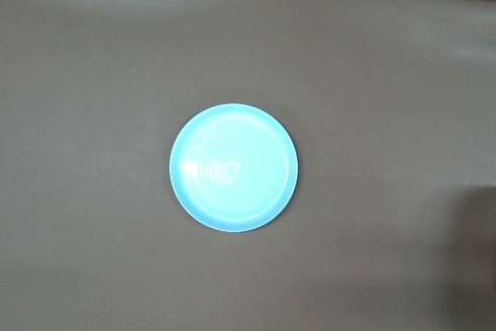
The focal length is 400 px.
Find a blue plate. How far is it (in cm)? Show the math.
Location: (233, 154)
Endpoints: (169, 168), (297, 168)
Apparent span = 297 - 169 = 128 px
True span ≈ 18.5 cm
Distance from the camera = focal length × true span / apparent span = 400 × 18.5 / 128 = 57.8 cm
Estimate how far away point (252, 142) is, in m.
0.586
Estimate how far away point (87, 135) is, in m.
0.576
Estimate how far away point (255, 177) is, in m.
0.588
